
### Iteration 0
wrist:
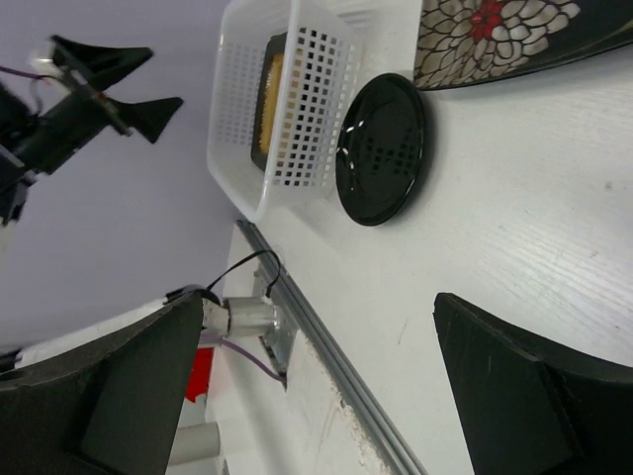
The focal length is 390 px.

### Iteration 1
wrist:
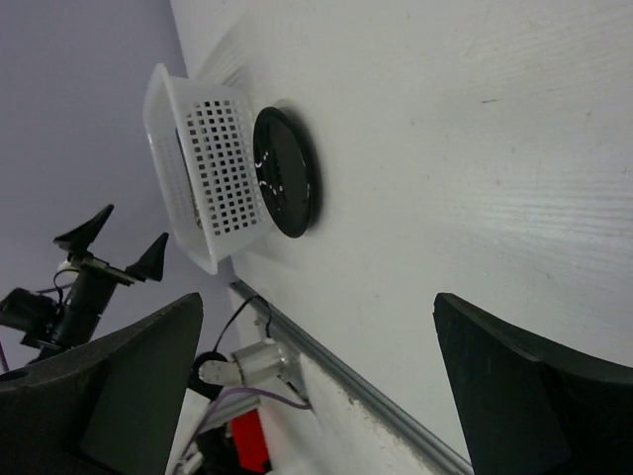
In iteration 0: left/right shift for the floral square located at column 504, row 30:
right: 131 mm
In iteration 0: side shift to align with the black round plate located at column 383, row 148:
right: 66 mm
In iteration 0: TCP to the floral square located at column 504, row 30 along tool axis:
202 mm
